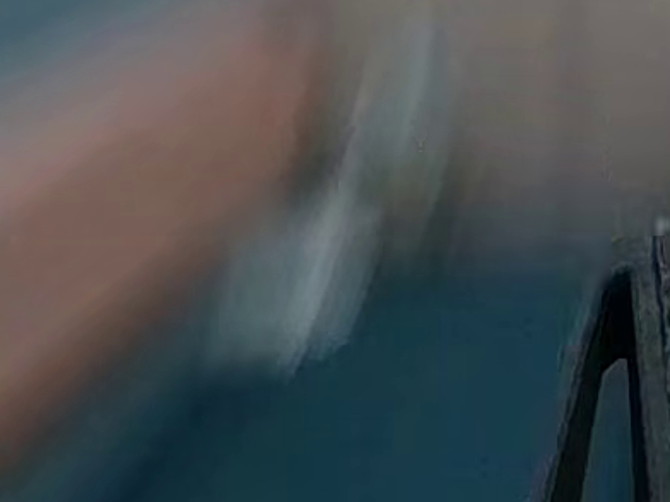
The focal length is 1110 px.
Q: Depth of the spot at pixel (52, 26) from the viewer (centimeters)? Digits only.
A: 100.2
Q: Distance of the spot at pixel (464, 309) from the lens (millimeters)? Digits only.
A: 1311
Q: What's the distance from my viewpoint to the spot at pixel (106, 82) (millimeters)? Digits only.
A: 1043
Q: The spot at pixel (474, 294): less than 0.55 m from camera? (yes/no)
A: no
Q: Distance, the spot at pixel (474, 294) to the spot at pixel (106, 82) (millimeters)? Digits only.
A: 517
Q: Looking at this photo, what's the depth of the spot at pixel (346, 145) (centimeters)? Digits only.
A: 147.5
